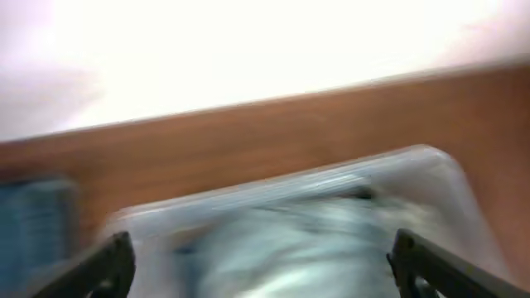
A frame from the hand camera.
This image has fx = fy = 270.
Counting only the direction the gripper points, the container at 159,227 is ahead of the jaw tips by 214 millimetres.
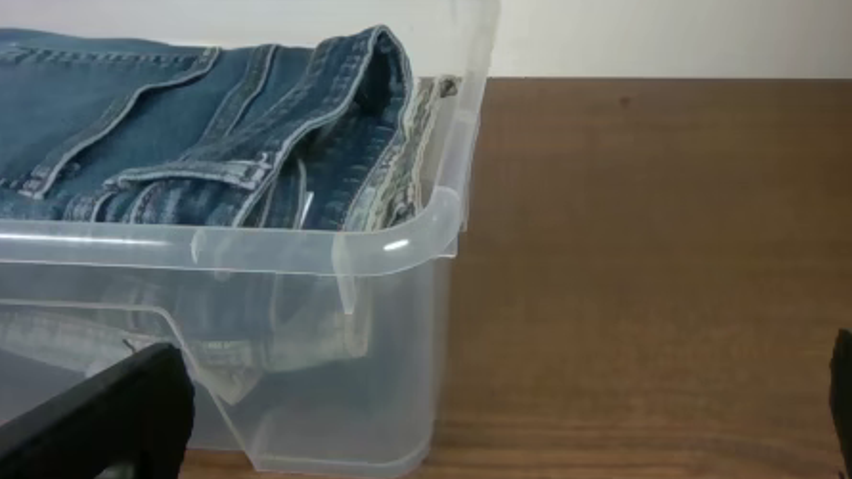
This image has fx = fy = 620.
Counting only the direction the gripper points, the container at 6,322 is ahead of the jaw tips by 109 millimetres.
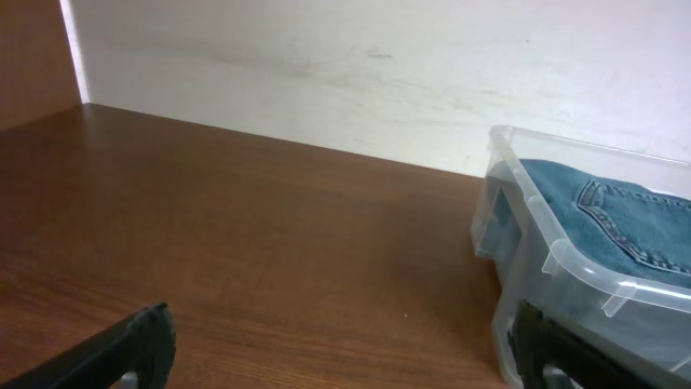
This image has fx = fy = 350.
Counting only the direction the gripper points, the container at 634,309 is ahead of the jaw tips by 82 millimetres.
